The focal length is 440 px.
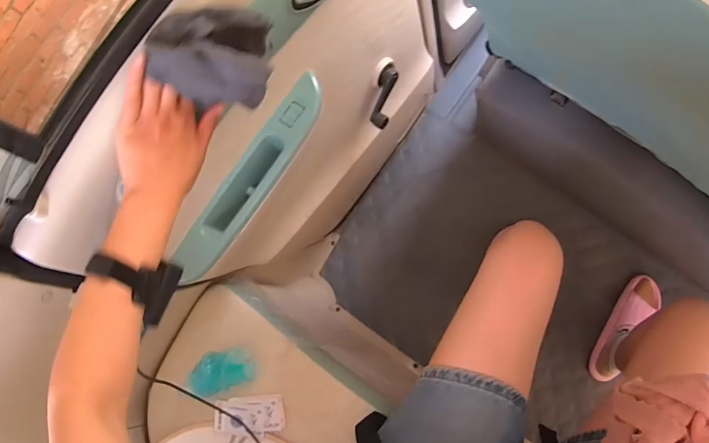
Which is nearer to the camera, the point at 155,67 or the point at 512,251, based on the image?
the point at 155,67

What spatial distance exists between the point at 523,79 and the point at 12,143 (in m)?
0.809

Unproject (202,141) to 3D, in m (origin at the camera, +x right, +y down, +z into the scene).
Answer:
(-0.153, -0.080, 0.414)

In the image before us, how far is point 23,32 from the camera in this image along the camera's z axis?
90.2 cm

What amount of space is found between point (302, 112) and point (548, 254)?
0.358m

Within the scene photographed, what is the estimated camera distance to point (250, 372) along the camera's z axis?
1.989ft

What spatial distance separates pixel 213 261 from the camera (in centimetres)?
54.7

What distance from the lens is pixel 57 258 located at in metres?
0.376

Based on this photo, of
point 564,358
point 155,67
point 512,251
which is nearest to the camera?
point 155,67

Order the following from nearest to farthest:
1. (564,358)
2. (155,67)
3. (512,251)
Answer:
(155,67), (512,251), (564,358)

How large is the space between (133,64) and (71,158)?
0.351ft

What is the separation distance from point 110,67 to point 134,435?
653 mm

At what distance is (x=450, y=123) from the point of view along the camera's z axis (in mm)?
1023

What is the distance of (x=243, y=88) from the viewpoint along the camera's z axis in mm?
391

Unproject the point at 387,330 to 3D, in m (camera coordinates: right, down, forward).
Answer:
(0.076, 0.251, 0.982)

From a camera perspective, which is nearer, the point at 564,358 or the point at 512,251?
the point at 512,251

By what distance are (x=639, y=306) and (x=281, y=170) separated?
0.787 m

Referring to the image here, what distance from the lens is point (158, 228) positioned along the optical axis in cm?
36.3

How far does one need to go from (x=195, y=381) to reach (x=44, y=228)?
33.7cm

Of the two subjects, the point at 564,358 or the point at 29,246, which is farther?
the point at 564,358

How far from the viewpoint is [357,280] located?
1012 mm

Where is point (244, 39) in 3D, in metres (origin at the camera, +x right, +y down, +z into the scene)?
(-0.108, -0.179, 0.392)

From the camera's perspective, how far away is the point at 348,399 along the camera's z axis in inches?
22.83
